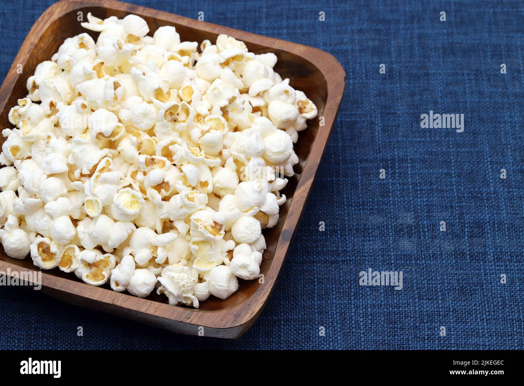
depth to the white popcorn at 178,285 (centimetres) = 53
distance camera to pixel 23,213 (centimetres) = 54
pixel 179,33 distance from viewpoint (centimetres) = 60
depth reading for pixel 245,251 (centimetres) = 53
sensor-to-pixel 232,125 distance (centimetres) = 56
